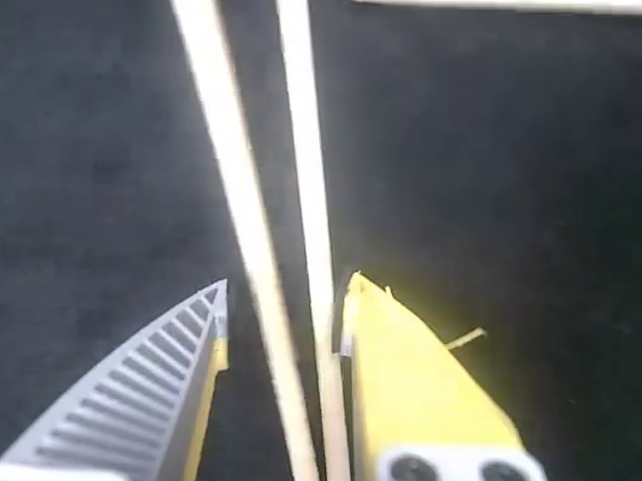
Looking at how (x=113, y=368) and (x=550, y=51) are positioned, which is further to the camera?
(x=550, y=51)

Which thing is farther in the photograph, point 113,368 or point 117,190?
point 117,190

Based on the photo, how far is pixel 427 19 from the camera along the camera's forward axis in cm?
13.2

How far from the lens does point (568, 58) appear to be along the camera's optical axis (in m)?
0.133

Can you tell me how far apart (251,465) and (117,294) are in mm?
56

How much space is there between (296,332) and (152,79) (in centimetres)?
7.2

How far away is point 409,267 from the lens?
13.7 cm

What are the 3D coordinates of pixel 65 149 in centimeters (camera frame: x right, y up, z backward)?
(-6.4, 2.3, -13.4)

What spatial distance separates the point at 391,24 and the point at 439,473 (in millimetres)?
101

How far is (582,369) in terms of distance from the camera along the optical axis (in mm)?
139

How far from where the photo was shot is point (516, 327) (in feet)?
0.454

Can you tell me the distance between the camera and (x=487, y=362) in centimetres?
13.9

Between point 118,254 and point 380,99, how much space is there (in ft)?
0.250

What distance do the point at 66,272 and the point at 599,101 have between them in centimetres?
13.8

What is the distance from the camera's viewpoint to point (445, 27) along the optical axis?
0.133 meters

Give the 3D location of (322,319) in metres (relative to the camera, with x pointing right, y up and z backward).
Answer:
(0.000, -0.019, -0.135)

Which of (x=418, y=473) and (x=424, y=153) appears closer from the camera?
(x=418, y=473)

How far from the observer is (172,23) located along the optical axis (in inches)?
5.18

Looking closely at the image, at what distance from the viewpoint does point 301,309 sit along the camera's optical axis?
0.443 ft

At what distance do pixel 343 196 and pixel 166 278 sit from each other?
0.161ft

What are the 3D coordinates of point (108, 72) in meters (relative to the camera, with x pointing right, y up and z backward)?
(-0.053, 0.042, -0.132)
